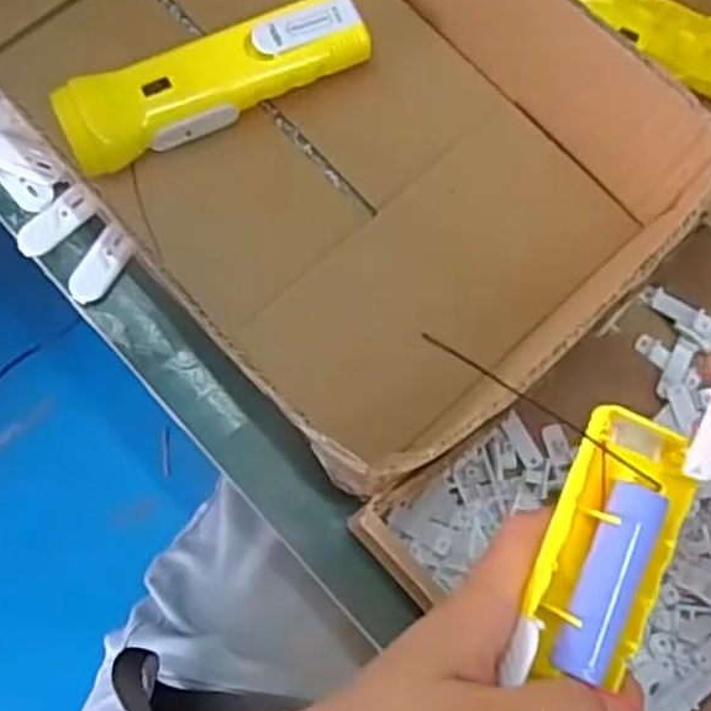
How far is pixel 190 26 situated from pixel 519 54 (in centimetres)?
18.1

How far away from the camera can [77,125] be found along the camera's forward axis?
39.3 cm

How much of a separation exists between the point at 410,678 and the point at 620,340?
0.236 metres

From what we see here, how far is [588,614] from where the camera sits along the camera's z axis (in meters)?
0.279

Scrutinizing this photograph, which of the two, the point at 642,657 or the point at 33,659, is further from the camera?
the point at 33,659

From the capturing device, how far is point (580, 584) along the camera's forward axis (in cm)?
28.2

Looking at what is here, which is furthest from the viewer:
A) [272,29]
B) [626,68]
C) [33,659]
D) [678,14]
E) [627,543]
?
[33,659]

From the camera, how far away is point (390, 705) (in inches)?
9.83

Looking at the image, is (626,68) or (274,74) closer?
(626,68)

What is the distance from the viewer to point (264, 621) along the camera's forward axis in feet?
1.739

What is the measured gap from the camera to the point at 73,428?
3.876ft

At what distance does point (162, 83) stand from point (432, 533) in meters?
0.260

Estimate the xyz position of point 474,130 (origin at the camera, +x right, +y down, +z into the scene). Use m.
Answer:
(0.063, -0.119, 0.438)

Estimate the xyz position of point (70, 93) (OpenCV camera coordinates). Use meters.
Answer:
(-0.140, -0.129, 0.397)

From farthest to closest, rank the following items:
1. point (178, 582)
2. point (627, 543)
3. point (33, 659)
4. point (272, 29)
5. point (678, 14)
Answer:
point (33, 659)
point (178, 582)
point (678, 14)
point (272, 29)
point (627, 543)

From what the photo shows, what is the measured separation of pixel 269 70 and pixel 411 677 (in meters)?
0.300

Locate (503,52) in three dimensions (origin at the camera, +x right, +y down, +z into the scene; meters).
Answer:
(0.075, -0.156, 0.425)

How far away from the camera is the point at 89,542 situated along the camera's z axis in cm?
118.7

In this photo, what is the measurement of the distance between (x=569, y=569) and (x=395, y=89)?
274mm

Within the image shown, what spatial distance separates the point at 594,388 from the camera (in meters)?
0.409

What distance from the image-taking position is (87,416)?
118.8 cm

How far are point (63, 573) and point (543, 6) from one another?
1046 millimetres
